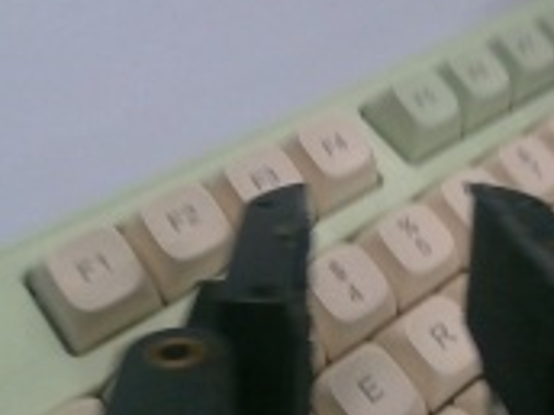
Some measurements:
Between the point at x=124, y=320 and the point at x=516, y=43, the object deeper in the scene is the point at x=516, y=43.
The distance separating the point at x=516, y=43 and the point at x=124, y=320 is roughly 0.121 m.
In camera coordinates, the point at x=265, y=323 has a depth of 0.075 m.
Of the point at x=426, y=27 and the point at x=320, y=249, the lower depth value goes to the point at x=320, y=249.
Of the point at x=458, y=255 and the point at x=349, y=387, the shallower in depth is the point at x=349, y=387.
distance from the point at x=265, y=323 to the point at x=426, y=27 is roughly 0.196 m
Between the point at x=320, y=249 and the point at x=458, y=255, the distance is 0.029 m.
